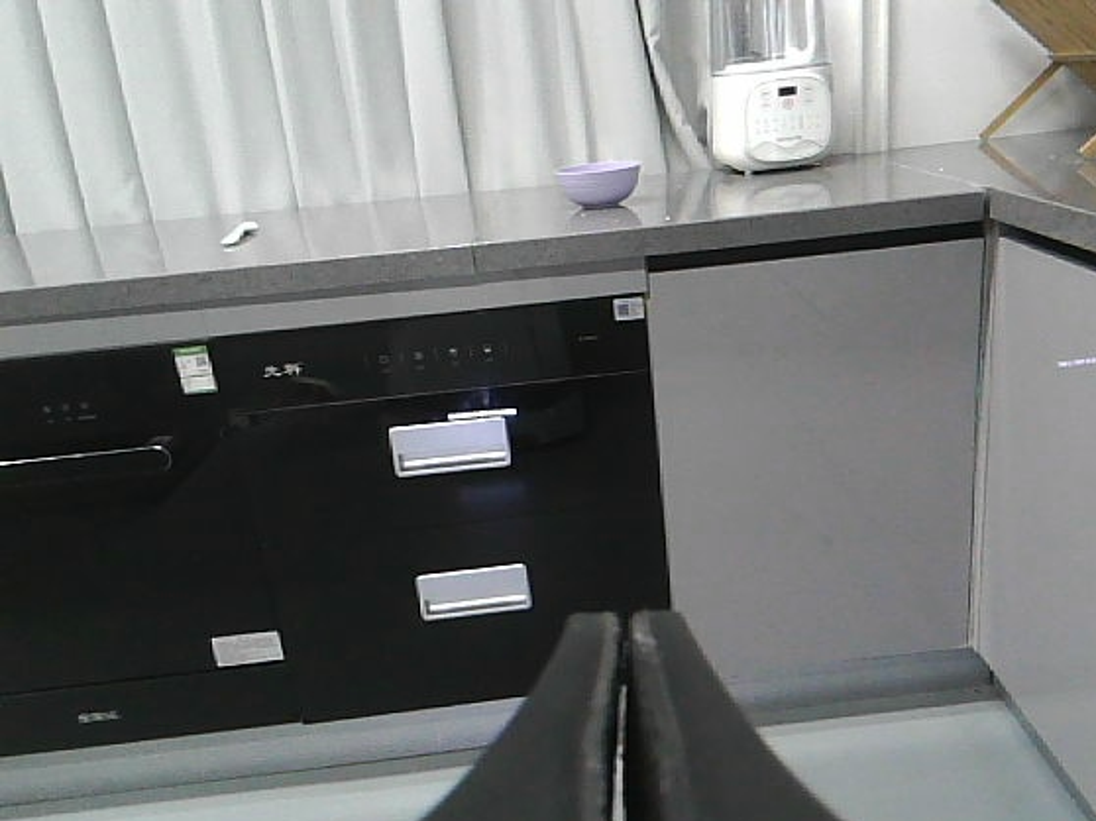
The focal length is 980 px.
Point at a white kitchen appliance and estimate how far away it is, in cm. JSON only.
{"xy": [770, 112], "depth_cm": 167.0}
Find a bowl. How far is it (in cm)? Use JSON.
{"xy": [592, 185], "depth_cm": 146.4}
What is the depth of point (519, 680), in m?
1.52
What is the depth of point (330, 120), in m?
1.85
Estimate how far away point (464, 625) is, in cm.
148.1
